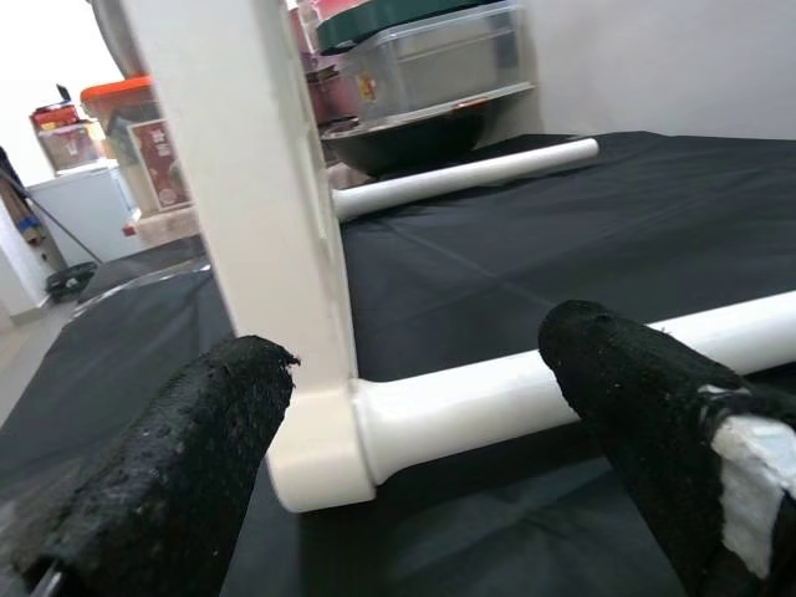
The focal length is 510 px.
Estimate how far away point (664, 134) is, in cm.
73.0
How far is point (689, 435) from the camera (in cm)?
6.3
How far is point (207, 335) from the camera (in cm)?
41.9
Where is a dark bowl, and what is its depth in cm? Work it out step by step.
Pixel: (379, 149)
Edge pixels: (336, 153), (481, 134)
Apparent size = √((481 − 336)² + (153 − 134)²) = 146 px
Real size ≈ 27.8 cm
Depth = focal length × real size ÷ apparent size = 510 × 27.8 ÷ 146 = 97.1 cm
